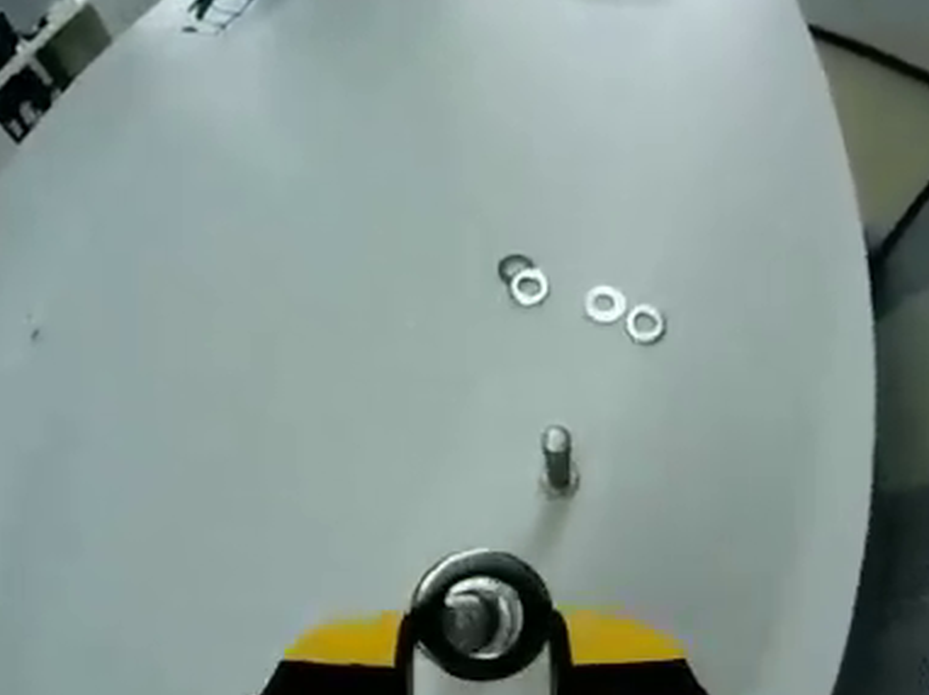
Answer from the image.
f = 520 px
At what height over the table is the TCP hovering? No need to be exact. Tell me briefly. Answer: I'd estimate 9 cm.
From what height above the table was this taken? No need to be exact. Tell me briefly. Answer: It's 22 cm up.
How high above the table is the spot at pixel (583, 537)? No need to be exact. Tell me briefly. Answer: It's 0 cm up.
